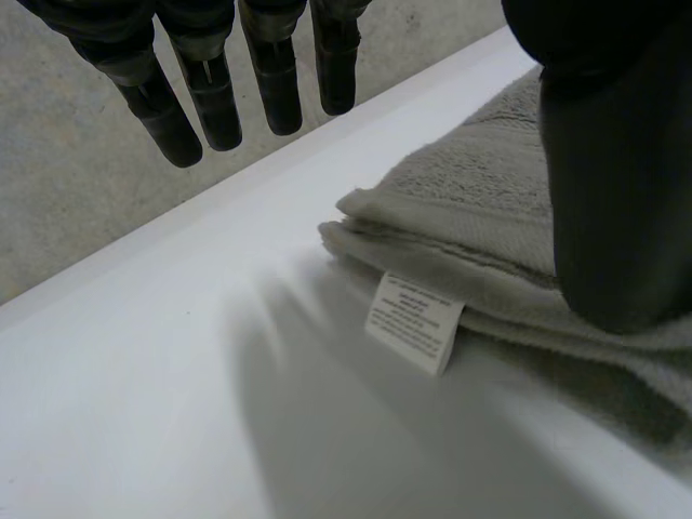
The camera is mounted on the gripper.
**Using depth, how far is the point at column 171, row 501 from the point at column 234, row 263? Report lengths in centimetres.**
As the crow flies, the point at column 171, row 501 to the point at column 234, row 263 is 19.5 cm.

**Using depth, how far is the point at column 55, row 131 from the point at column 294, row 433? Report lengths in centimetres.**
As the crow flies, the point at column 55, row 131 to the point at column 294, row 433 is 53.3 cm.

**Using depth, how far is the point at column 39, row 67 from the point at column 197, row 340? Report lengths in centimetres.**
As the crow flies, the point at column 39, row 67 to the point at column 197, row 340 is 44.8 cm.

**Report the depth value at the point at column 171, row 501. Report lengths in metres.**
The depth of the point at column 171, row 501 is 0.185 m.

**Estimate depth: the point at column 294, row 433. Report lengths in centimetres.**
The point at column 294, row 433 lies at roughly 19.1 cm from the camera.

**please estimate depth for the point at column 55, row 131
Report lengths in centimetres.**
The distance from the camera to the point at column 55, row 131 is 52.4 cm.

